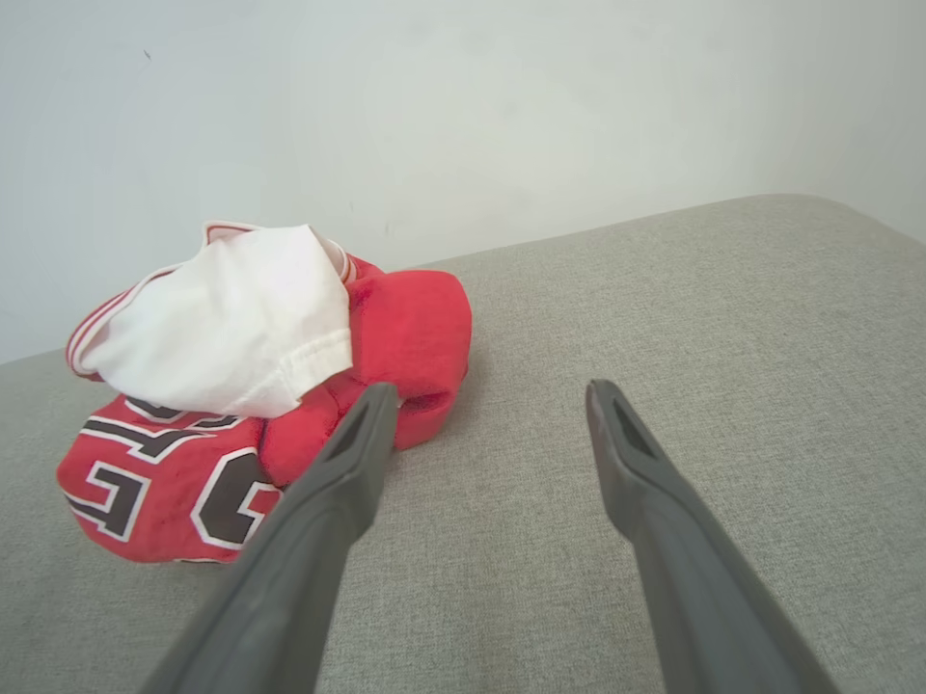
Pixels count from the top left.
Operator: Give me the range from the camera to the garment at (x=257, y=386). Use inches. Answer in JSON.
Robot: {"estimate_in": 8.0}
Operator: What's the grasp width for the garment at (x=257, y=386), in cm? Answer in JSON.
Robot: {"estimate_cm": 12.0}
